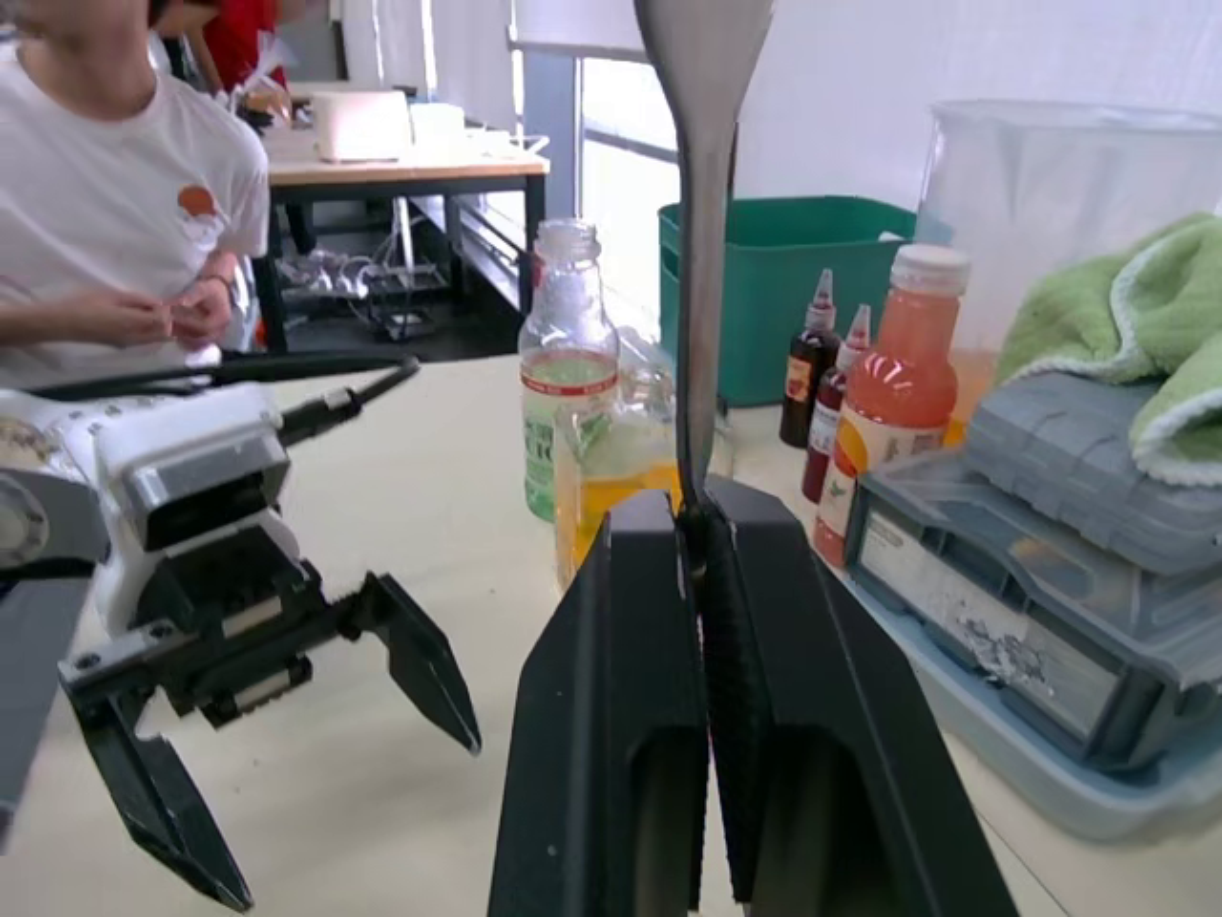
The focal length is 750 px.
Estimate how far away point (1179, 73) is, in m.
0.650
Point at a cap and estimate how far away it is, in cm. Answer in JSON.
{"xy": [927, 268], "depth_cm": 39.8}
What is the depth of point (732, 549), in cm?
7.4
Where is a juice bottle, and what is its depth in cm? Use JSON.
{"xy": [902, 386], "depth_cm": 41.9}
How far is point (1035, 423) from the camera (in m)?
0.356
